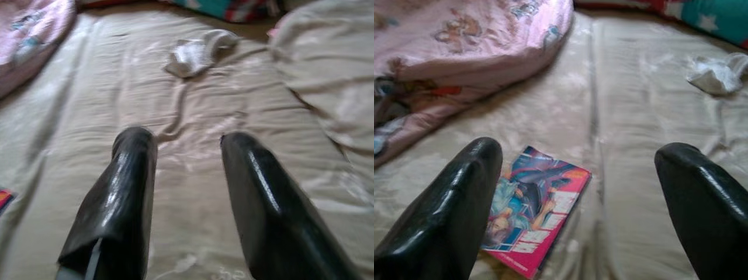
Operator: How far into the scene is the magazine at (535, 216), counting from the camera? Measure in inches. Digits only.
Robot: 13.1
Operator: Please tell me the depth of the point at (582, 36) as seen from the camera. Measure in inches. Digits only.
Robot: 28.0
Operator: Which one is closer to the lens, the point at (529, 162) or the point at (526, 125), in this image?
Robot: point at (529, 162)
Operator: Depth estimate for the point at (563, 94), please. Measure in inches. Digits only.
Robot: 20.9
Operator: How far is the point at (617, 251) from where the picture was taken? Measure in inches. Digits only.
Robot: 12.1
